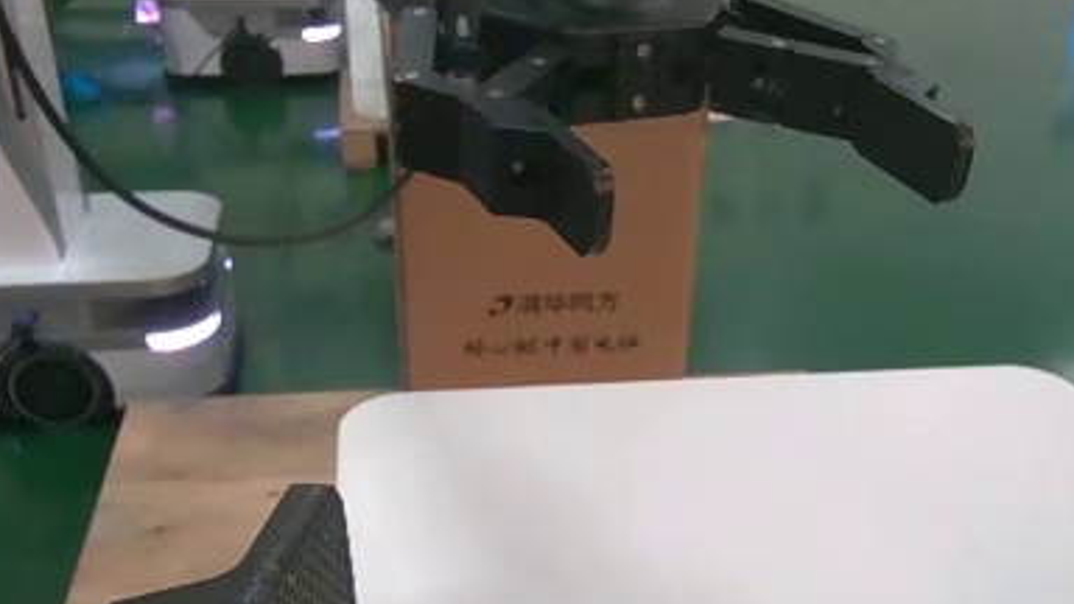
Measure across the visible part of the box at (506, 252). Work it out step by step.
True size ≈ 43.2 cm
Edges: (399, 258), (698, 244)
Size in pixels = √((698 − 399)² + (258 − 244)²) = 299 px
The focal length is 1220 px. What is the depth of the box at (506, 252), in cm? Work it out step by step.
Depth = focal length × true size / size in pixels = 1220 × 43.2 / 299 = 176.3 cm
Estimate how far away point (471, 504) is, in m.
0.829
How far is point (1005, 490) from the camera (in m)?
0.828
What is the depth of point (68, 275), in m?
2.354
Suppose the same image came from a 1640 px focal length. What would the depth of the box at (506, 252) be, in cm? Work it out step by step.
Depth = focal length × true size / size in pixels = 1640 × 43.2 / 299 = 236.9 cm
